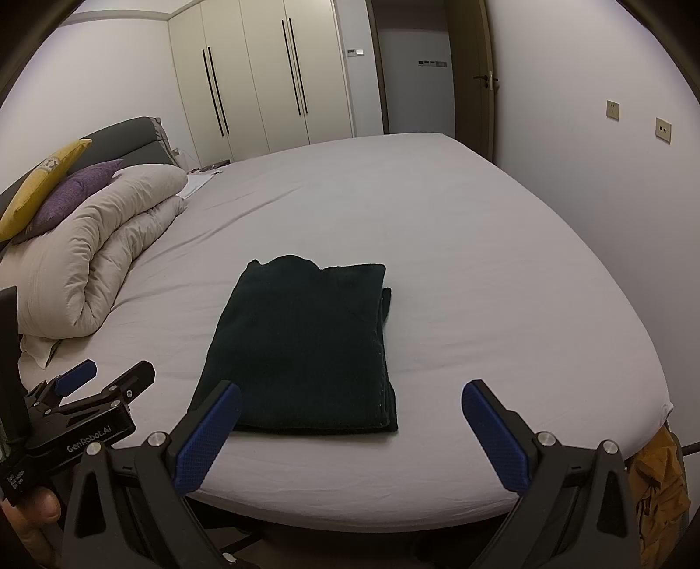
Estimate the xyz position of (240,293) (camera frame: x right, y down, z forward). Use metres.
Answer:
(-0.185, -0.015, 0.431)

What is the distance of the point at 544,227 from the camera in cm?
45.9

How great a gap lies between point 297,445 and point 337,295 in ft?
0.706

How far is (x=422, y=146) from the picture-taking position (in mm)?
1115

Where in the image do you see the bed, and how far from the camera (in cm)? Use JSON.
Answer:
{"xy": [503, 272], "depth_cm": 38.0}

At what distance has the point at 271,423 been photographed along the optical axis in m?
0.256

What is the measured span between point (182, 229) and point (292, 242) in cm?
54.7

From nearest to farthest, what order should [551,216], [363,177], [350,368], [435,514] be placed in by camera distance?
[435,514] → [350,368] → [551,216] → [363,177]

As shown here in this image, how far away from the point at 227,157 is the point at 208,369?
2949 millimetres

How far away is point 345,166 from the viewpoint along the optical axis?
0.954 metres

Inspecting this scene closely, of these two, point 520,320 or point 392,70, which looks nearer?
point 520,320

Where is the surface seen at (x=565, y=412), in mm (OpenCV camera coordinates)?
(230, 119, 205)

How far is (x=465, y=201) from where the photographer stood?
589 millimetres

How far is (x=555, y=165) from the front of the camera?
1.371 metres

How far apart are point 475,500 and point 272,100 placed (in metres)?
3.061

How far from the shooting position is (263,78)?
6.247ft

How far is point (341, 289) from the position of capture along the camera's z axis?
1.300 feet

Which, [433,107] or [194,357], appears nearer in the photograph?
[194,357]
